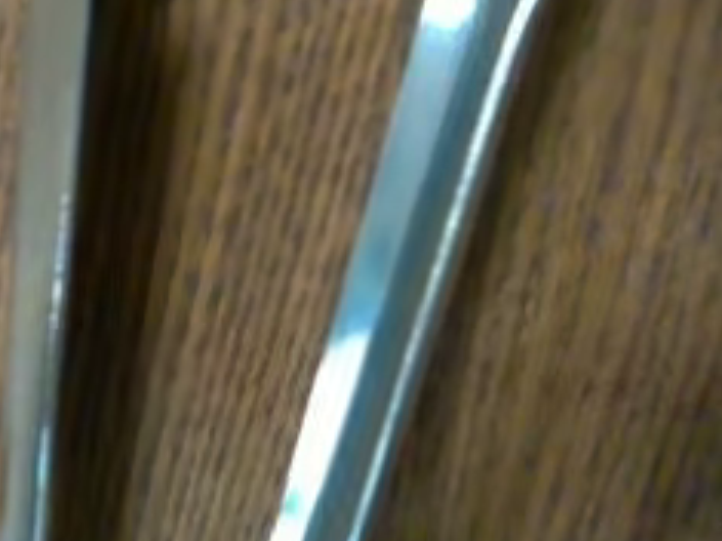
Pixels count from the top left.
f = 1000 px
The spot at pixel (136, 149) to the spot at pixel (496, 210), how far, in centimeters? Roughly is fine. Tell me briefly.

The spot at pixel (136, 149) and the spot at pixel (496, 210) are 3 centimeters apart.

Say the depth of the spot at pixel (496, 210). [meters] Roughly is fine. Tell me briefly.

The camera sees the spot at pixel (496, 210) at a depth of 0.10 meters.

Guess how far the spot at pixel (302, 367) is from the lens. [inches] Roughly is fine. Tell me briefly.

The camera sees the spot at pixel (302, 367) at a depth of 4 inches.

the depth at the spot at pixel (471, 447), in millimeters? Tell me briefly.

In this image, the depth of the spot at pixel (471, 447) is roughly 105 millimeters.

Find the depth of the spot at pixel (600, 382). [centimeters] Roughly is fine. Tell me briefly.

The spot at pixel (600, 382) sits 11 centimeters from the camera.

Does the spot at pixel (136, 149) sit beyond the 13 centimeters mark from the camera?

No

